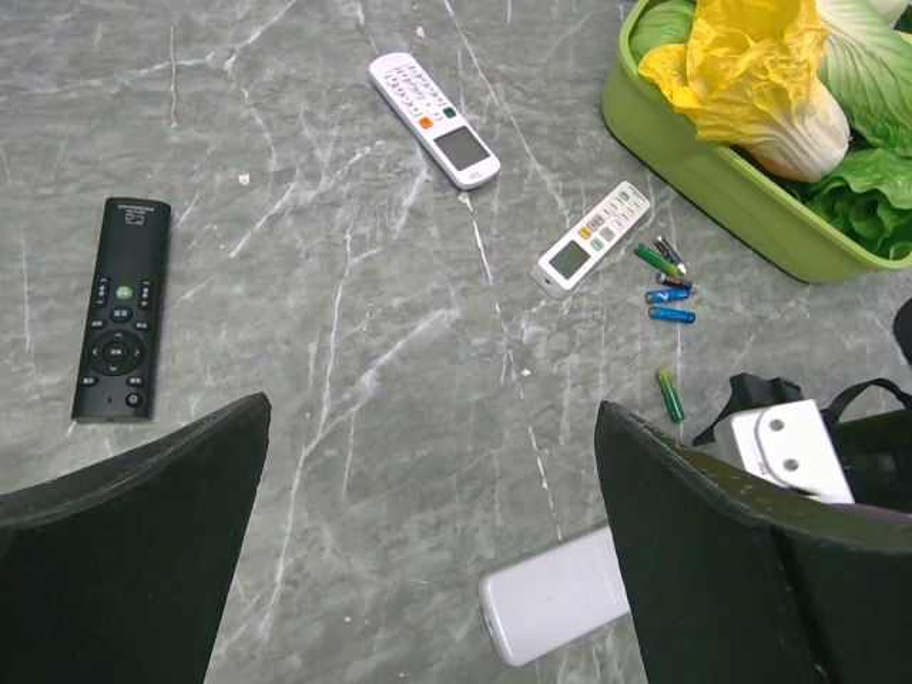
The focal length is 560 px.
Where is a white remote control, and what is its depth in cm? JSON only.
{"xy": [577, 252], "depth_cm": 46.5}
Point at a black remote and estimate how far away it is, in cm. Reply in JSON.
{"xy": [116, 381], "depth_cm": 32.6}
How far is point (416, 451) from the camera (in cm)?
37.8
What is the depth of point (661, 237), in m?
0.524
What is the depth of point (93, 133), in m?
0.396
